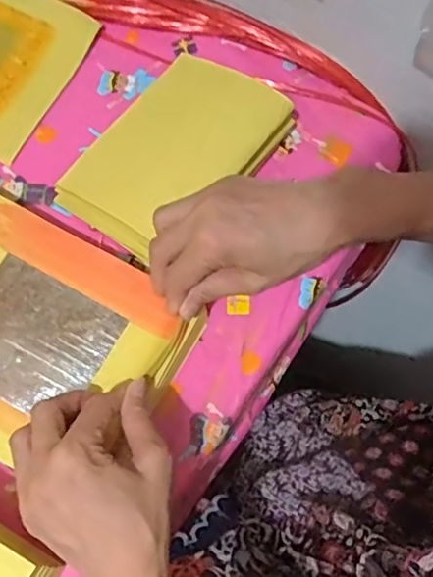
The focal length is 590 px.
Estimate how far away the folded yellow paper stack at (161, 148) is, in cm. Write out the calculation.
Opposite edges: (99, 230), (252, 77)
True size ≈ 17.2 cm
Apparent size = √((252 − 99)² + (230 − 77)²) = 216 px
Depth = focal length × true size / apparent size = 590 × 17.2 / 216 = 47.0 cm
